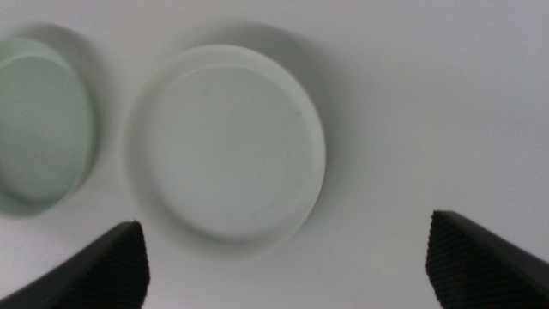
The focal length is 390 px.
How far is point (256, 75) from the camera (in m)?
0.331
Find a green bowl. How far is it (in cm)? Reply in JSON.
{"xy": [39, 120], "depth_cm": 40.3}
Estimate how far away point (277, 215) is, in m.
0.323
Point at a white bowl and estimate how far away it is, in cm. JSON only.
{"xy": [228, 147], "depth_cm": 33.8}
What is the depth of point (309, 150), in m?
0.316
